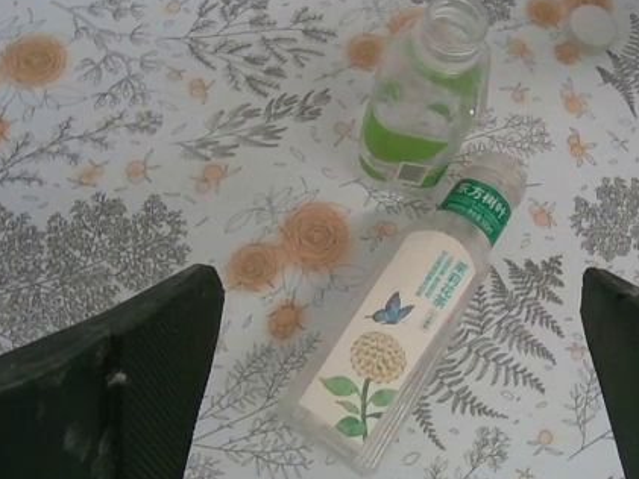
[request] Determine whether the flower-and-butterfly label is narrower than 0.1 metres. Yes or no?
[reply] Yes
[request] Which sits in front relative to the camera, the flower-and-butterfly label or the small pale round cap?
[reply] flower-and-butterfly label
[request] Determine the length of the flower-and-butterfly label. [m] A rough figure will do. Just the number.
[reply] 0.12
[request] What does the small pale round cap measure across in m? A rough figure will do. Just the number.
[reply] 0.04
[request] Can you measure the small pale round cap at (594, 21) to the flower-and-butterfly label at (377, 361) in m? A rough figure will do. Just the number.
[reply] 0.31
